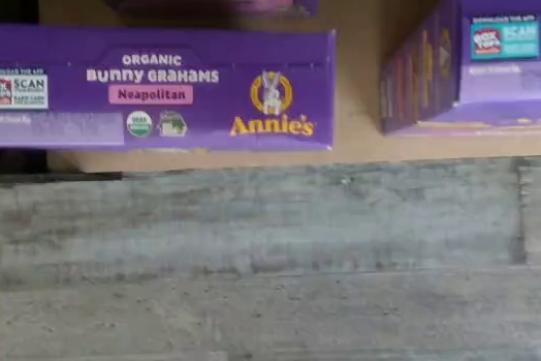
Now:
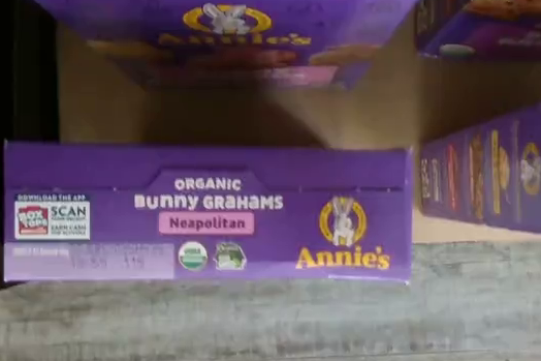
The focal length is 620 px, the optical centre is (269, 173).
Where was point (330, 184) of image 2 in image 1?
[261, 61]
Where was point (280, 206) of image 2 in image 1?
[216, 79]
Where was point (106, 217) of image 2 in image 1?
[63, 89]
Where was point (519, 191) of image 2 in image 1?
[438, 78]
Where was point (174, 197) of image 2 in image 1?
[122, 71]
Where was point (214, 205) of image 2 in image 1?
[157, 78]
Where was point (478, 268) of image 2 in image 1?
[440, 192]
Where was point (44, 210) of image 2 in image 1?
[8, 82]
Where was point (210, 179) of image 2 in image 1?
[153, 55]
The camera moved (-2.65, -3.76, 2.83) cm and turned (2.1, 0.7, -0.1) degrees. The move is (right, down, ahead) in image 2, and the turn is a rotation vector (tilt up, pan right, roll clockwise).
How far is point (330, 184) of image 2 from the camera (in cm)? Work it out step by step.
Same point in image 1: (261, 61)
Lens distortion: small
Without the rotation = (261, 61) rotated by (-2.1, -0.7, 0.1) degrees = (254, 84)
Parallax in y = 84 - 184 = -100 px
Pixels from centre = 84 - 173 = -89 px
Depth = (focal length × move down - pixels from centre × move ahead) / parallax = (620 × (-3.76) - (-89) × 2.83) / (-100) = (-2331.2 - (-251.87)) / (-100) = -2079.33 / (-100) = 20.8 cm
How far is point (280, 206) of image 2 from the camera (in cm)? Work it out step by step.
Same point in image 1: (216, 79)
Lens distortion: small
Without the rotation = (216, 79) rotated by (-2.1, -0.7, 0.1) degrees = (209, 102)
Parallax in y = 102 - 206 = -104 px
Pixels from centre = 102 - 173 = -71 px
Depth = (focal length × move down - pixels from centre × move ahead) / parallax = (620 × (-3.76) - (-71) × 2.83) / (-104) = (-2331.2 - (-200.93)) / (-104) = -2130.27 / (-104) = 20.5 cm
